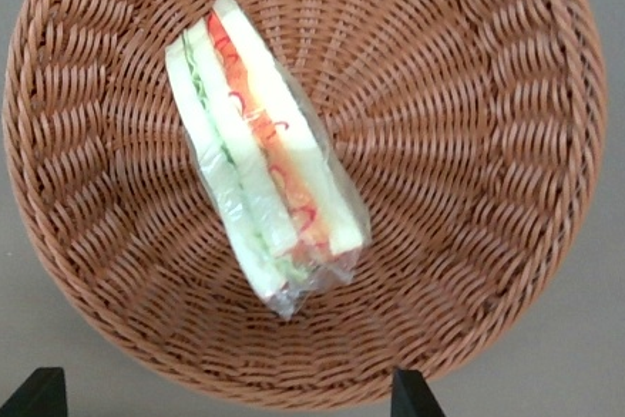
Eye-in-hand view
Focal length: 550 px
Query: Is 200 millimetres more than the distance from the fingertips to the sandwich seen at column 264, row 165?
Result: yes
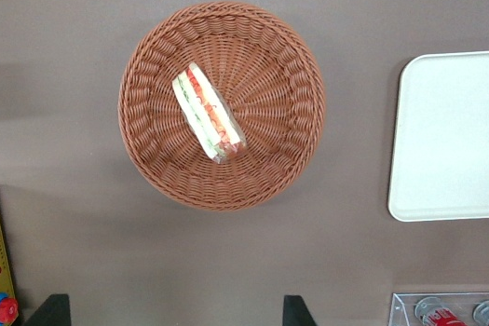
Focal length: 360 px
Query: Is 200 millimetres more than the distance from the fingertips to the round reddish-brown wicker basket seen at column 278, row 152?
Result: no
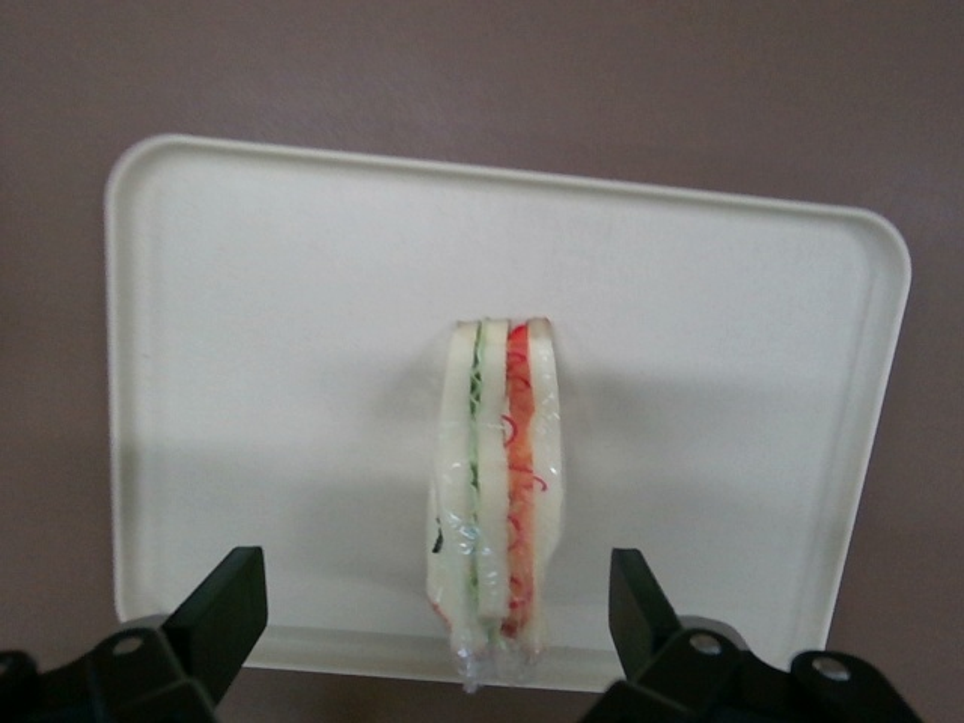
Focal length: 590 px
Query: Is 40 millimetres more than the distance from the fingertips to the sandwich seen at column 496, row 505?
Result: no
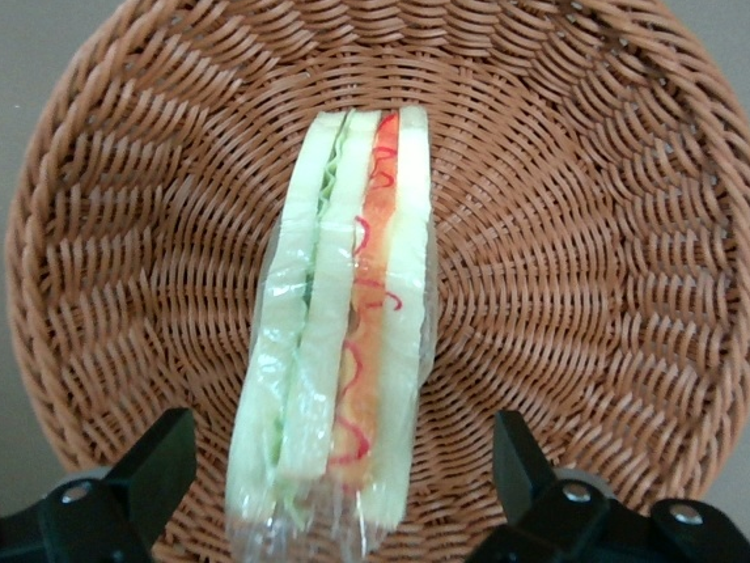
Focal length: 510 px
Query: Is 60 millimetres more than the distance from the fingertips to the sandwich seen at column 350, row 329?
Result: yes
